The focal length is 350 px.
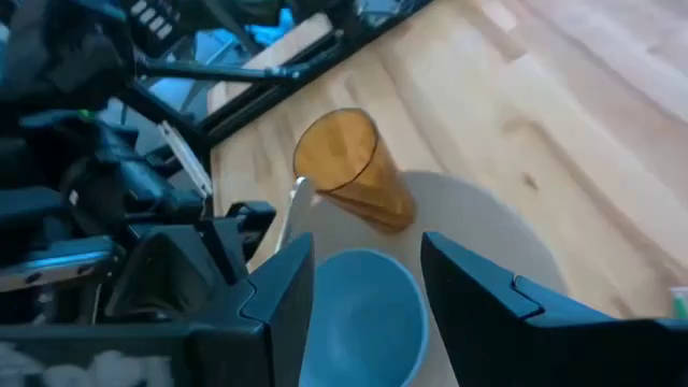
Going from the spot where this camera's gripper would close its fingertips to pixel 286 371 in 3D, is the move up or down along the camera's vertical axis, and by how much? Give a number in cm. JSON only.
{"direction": "down", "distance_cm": 1.8}

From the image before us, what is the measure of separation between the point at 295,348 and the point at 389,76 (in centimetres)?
53.4

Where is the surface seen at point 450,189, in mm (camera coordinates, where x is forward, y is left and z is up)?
(426, -132, 2)

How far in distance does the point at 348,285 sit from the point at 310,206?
0.157m

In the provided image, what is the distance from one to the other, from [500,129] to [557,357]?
421mm

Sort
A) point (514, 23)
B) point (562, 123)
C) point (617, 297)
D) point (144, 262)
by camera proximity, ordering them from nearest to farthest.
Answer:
point (144, 262)
point (617, 297)
point (562, 123)
point (514, 23)

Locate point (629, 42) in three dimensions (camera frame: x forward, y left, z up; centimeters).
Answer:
(39.8, -33.0, 17.1)

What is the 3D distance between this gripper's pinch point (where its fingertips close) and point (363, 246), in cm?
34.4

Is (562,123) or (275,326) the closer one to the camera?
(275,326)

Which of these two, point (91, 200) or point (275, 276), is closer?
point (275, 276)

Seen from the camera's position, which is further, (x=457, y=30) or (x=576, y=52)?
(x=457, y=30)

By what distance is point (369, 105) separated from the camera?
552mm

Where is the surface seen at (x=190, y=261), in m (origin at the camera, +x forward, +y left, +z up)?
(0.180, 0.078, -0.036)

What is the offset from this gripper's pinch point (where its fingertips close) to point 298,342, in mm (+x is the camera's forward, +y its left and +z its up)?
(-26, 21, -17)

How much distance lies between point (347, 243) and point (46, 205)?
33.8 cm

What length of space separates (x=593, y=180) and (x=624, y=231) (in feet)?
0.192

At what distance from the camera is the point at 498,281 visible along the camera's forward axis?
0.074 m

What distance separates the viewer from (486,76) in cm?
47.2

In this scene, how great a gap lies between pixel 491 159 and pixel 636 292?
0.618 feet

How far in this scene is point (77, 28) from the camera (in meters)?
0.217

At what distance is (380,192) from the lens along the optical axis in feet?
1.101

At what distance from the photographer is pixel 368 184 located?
312 mm

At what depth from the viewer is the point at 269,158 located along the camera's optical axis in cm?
61.2

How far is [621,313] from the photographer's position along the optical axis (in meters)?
0.301

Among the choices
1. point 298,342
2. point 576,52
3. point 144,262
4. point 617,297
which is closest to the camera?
point 298,342

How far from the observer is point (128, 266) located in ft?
0.579

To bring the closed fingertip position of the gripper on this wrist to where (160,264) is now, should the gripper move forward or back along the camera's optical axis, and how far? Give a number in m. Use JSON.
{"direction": "forward", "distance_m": 0.079}
